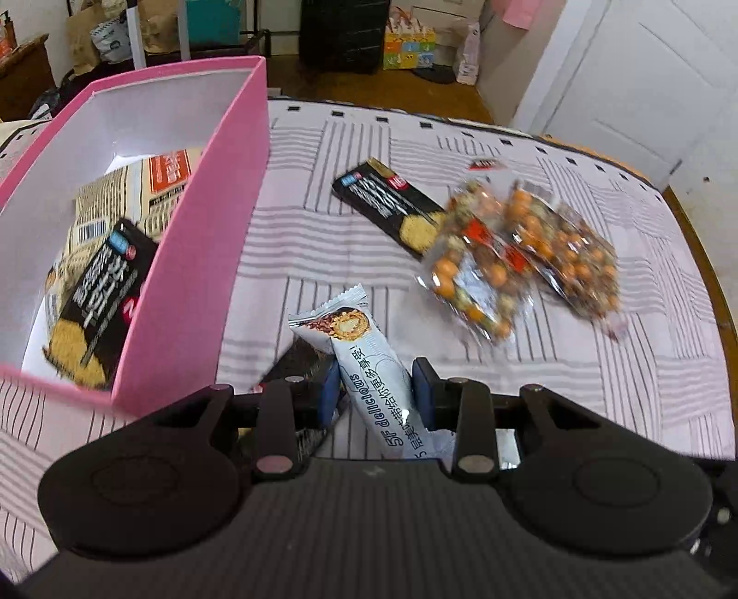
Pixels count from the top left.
Prompt: Give me the depth of the spot at pixel (535,379). (Unit: m)
Response: 0.236

Prompt: how far away is the spot at pixel (84,218) from the camera in this shot
(Unit: m)
Response: 0.202

Prompt: Quick one: depth of the spot at pixel (410,194), in m?
Response: 0.302

Prompt: Say the depth of the spot at pixel (435,53). (Unit: m)
Response: 1.433

